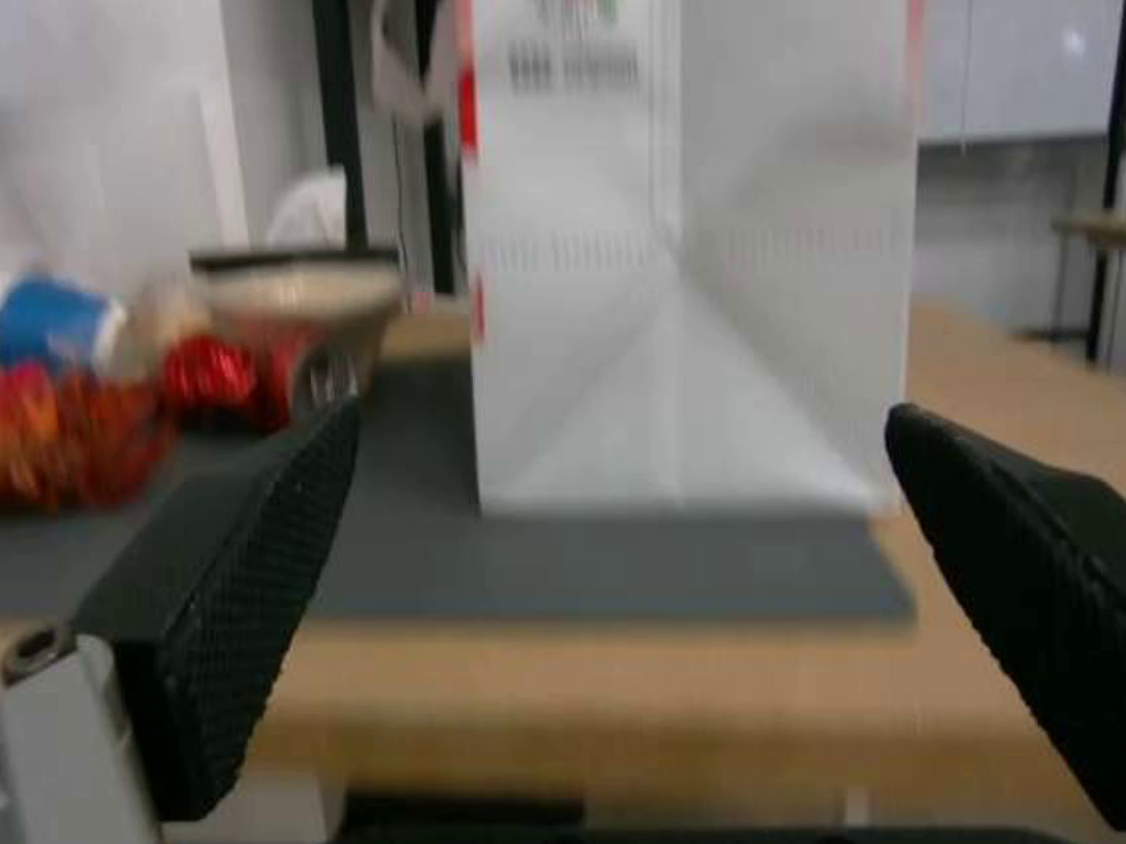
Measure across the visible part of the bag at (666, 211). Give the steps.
Real span ~ 18.2 cm
Edges: (466, 211), (913, 211)
Span in the image = 913 - 466 = 447 px
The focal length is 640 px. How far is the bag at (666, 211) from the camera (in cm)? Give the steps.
Depth = focal length * real span / span in the image = 640 * 18.2 / 447 = 26.1 cm
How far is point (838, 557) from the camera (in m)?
0.257
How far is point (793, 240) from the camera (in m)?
0.263
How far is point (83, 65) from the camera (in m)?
0.833
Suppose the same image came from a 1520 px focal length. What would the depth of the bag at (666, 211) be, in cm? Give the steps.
Depth = focal length * real span / span in the image = 1520 * 18.2 / 447 = 61.9 cm
